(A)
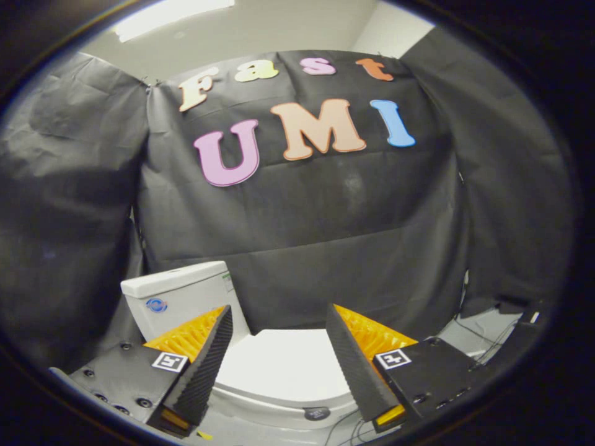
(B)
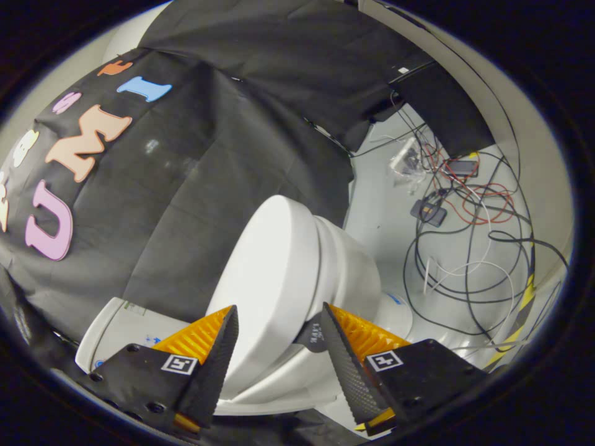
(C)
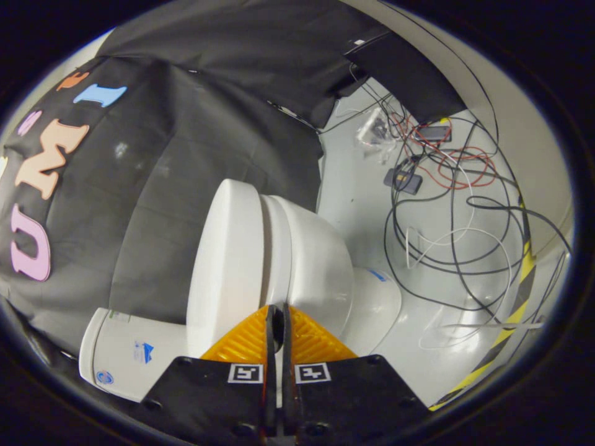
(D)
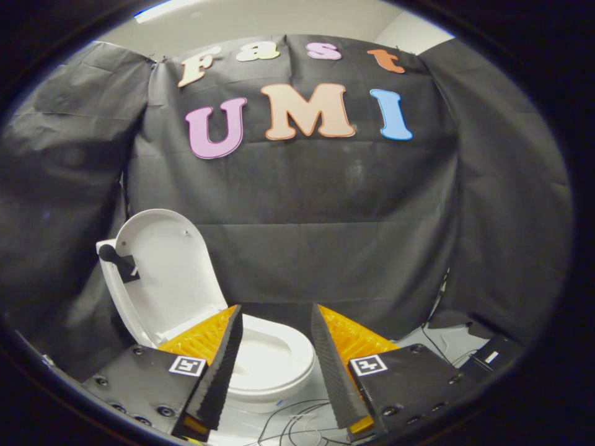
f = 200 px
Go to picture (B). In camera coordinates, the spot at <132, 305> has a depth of 38 centimetres.
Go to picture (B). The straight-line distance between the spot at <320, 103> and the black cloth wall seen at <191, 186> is 85 centimetres.
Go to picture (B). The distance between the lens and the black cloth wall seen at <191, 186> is 68 centimetres.
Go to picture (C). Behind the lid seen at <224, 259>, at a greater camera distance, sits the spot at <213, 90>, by 60 centimetres.
